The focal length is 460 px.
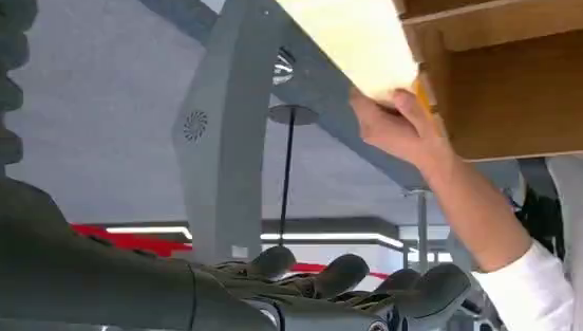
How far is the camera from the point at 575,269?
0.732 m

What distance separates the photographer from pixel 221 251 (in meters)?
1.225

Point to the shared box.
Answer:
(556, 56)

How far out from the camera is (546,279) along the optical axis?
26.95 inches

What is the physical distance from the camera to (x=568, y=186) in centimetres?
79.8

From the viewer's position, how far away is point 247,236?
4.342 feet
